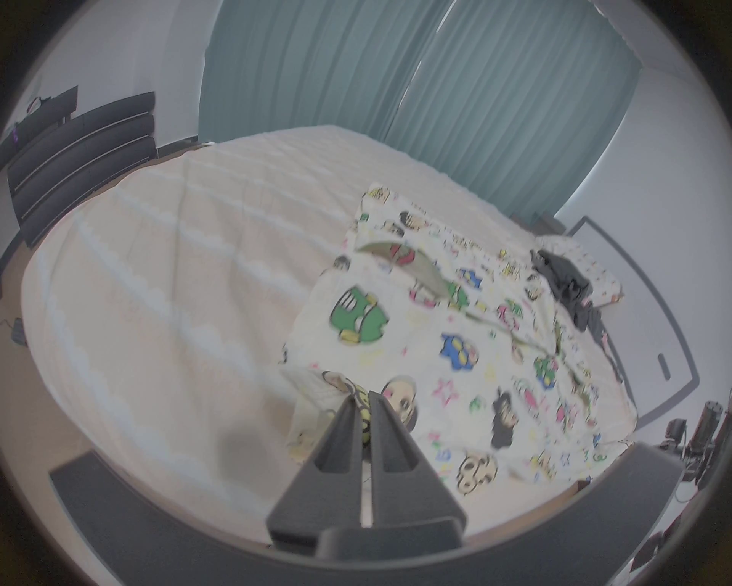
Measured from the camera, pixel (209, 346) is 10.8 centimetres away.
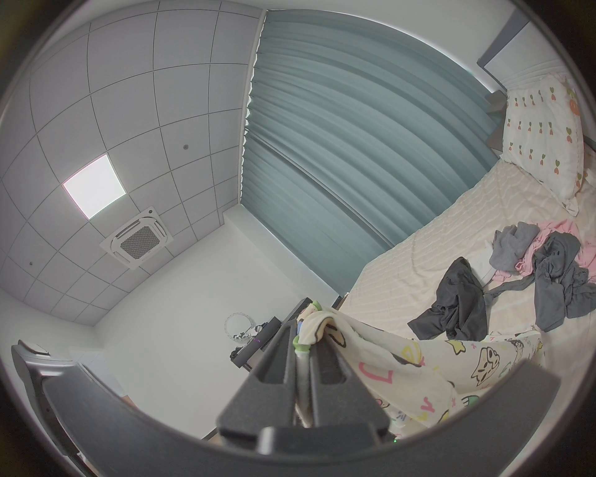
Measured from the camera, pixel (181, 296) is 250.4 centimetres away.
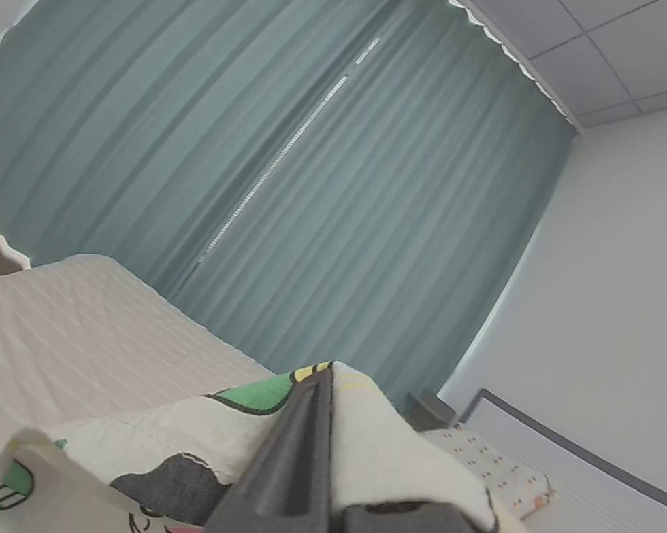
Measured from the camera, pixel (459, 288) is 215.2 centimetres away.
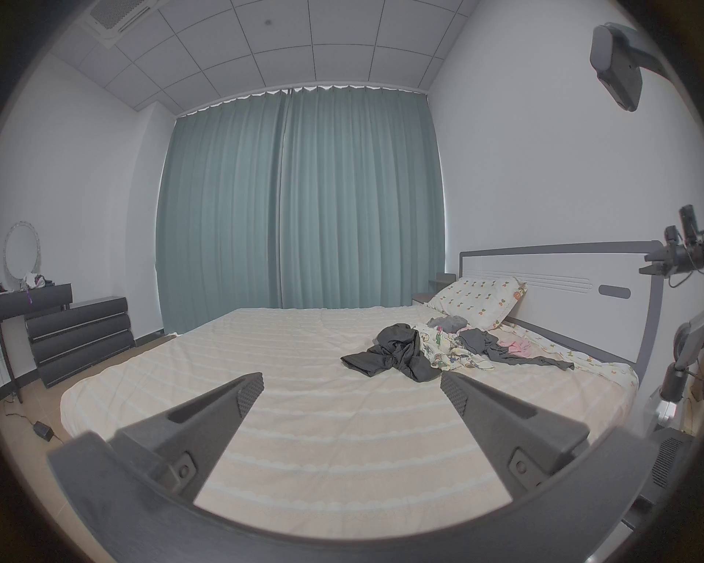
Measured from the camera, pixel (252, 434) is 31.2 centimetres away.
